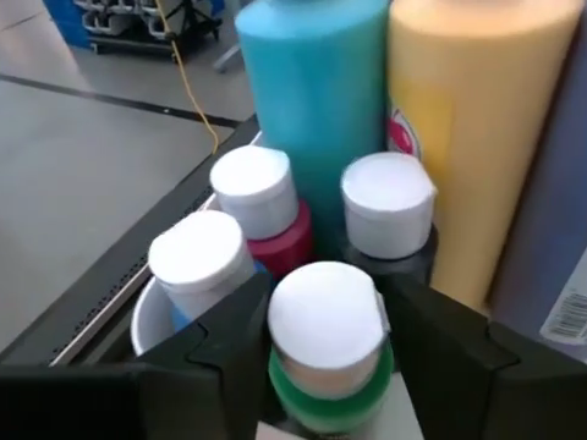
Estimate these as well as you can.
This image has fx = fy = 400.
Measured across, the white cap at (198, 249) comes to 1 inch.
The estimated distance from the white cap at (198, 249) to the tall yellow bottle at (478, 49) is 3 inches.
